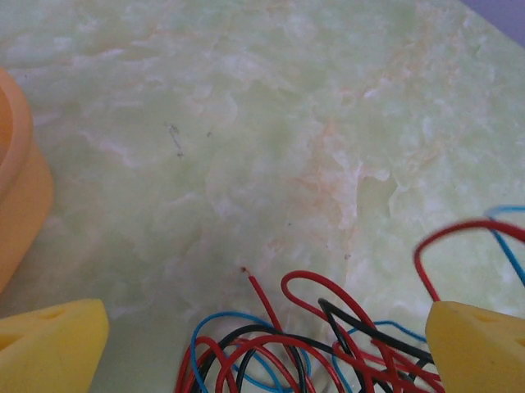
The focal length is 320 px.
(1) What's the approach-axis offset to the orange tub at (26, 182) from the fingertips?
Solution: Roughly 48 mm
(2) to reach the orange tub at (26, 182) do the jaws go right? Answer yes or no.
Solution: No
